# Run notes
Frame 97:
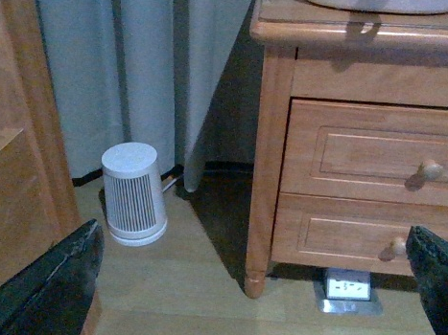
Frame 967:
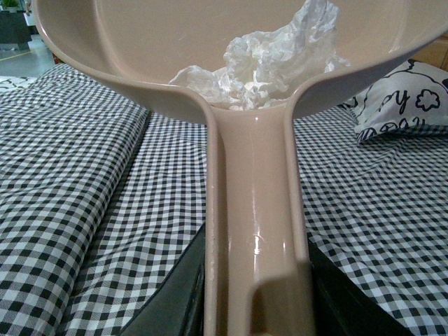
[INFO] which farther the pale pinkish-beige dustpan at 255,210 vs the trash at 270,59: trash
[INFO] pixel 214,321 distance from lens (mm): 68
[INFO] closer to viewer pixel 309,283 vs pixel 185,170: pixel 309,283
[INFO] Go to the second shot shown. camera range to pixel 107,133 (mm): 672
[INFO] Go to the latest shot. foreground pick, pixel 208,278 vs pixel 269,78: pixel 208,278
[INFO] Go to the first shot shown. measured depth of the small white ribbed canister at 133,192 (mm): 780
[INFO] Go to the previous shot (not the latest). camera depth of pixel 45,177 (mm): 448
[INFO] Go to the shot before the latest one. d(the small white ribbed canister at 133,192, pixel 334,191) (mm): 417
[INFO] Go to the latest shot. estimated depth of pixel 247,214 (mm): 84
